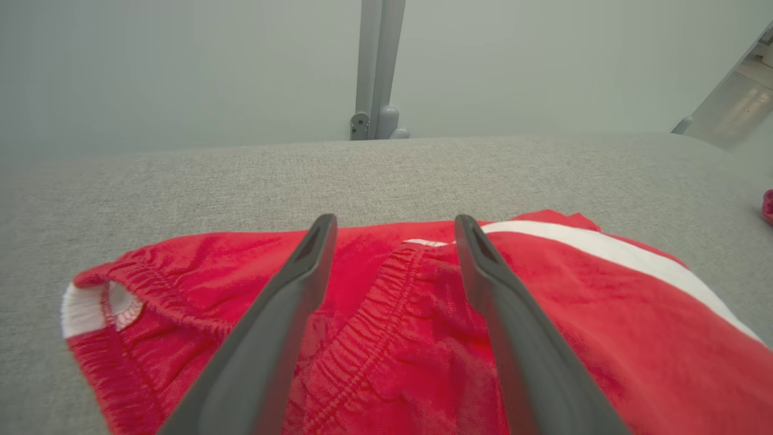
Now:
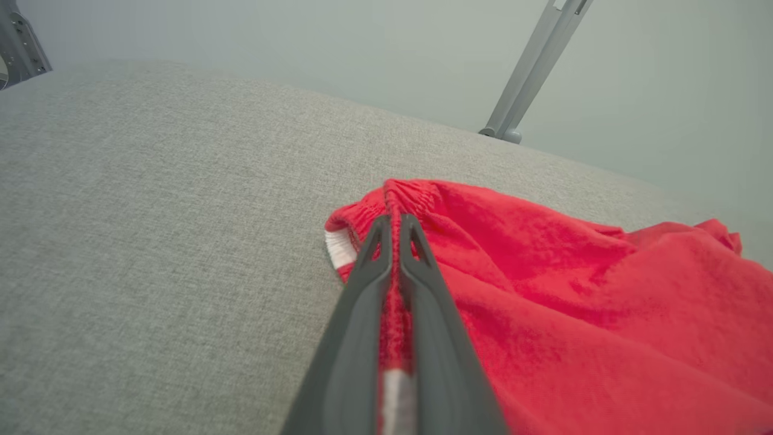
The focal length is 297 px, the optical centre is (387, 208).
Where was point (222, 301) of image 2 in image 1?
out of view
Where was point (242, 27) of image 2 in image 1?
out of view
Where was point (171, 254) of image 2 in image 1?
out of view
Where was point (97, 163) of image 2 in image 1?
out of view
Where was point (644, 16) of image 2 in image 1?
out of view
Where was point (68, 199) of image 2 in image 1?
out of view
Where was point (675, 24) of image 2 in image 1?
out of view
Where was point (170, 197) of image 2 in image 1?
out of view
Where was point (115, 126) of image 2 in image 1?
out of view
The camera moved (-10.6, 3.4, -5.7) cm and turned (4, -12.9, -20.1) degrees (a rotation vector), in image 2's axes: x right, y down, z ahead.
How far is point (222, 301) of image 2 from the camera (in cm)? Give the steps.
Match in image 1: out of view, so can't triangulate
Estimated depth ≈ 12.3 cm
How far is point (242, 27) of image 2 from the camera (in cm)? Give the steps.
Match in image 1: out of view, so can't triangulate
Estimated depth ≈ 47.4 cm
